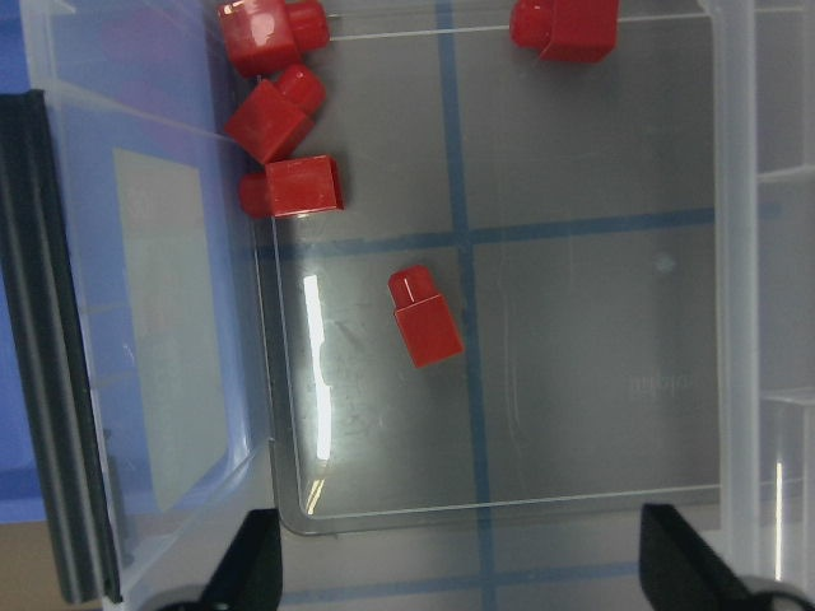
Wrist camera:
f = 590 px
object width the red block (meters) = 0.03
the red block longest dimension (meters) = 0.06
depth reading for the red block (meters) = 0.35
